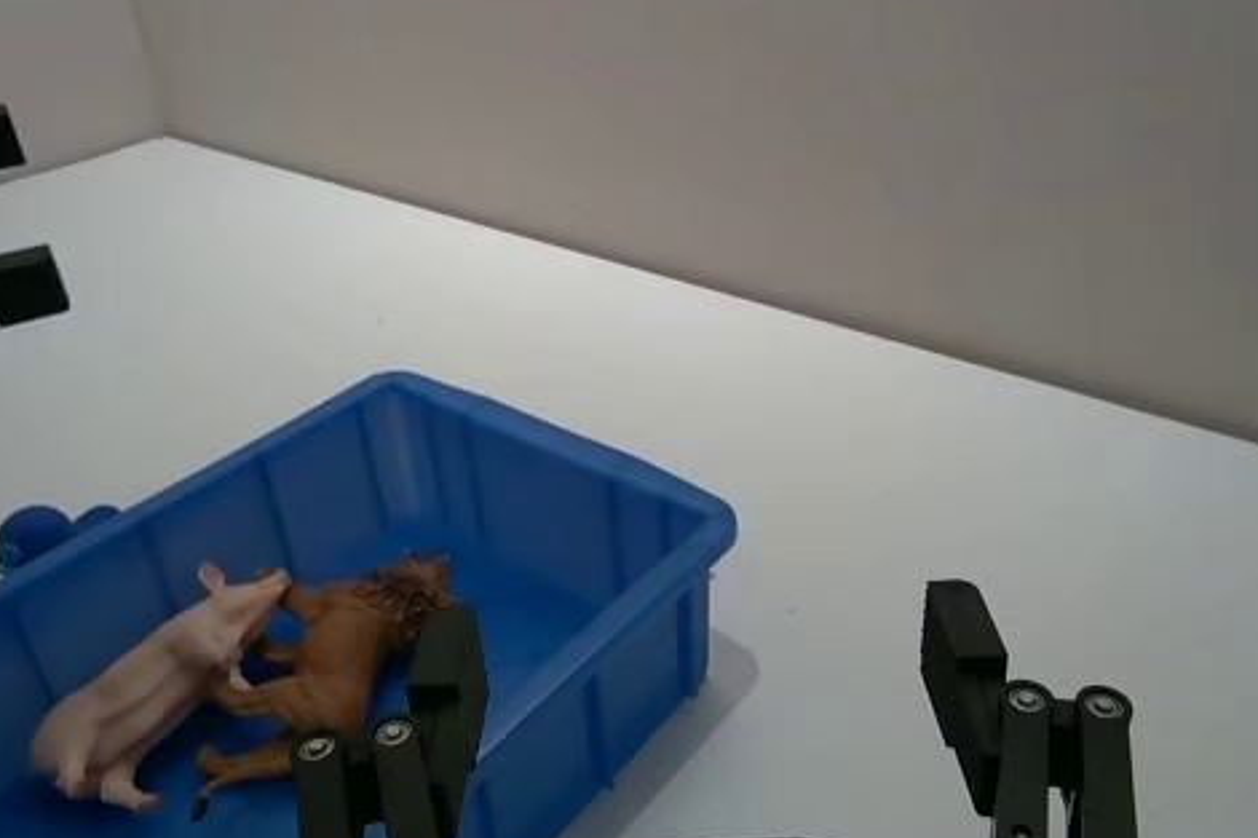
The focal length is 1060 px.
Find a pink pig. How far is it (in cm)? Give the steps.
Position in the image: (92, 742)
Edges: (76, 798), (221, 576)
Size in the image = sqrt((221 - 76)**2 + (798 - 576)**2) = 265 px
Physical size ~ 8.3 cm
Depth = focal length * physical size / size in the image = 1060 * 8.3 / 265 = 33.2 cm
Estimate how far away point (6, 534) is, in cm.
39.9
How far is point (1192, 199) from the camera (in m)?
0.47
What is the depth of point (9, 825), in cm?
33.0
